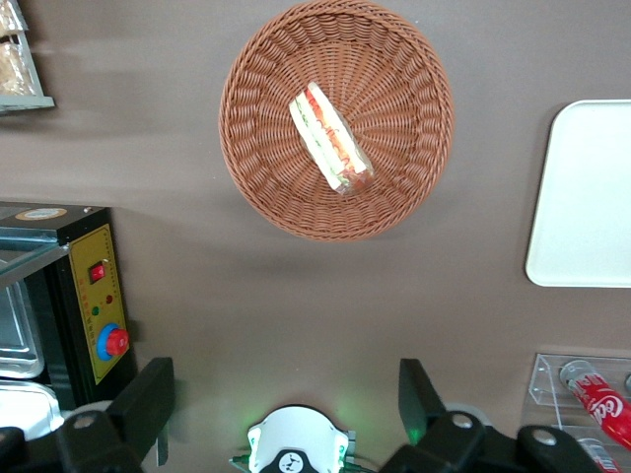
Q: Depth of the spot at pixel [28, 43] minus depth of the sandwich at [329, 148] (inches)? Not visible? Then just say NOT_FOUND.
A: 3 in
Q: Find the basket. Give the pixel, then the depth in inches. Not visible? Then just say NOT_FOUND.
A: [256, 168], 21 in
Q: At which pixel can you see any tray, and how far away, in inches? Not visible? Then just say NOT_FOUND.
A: [587, 197], 21 in
